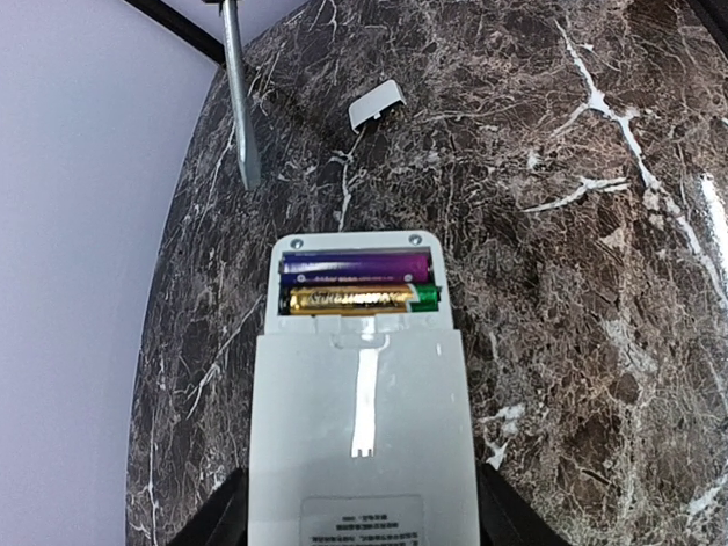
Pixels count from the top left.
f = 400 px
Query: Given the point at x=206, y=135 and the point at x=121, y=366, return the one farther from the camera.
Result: The point at x=206, y=135
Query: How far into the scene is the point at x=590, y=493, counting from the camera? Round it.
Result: Approx. 16 centimetres
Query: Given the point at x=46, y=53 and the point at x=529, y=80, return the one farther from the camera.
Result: The point at x=46, y=53
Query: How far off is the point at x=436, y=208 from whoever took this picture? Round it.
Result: Approx. 28 centimetres
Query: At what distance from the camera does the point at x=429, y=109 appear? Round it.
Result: Approx. 32 centimetres
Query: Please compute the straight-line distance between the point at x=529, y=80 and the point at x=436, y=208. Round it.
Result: Approx. 13 centimetres
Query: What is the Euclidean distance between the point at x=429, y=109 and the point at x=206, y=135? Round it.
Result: Approx. 42 centimetres
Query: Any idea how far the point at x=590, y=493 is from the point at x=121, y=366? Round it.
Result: Approx. 59 centimetres
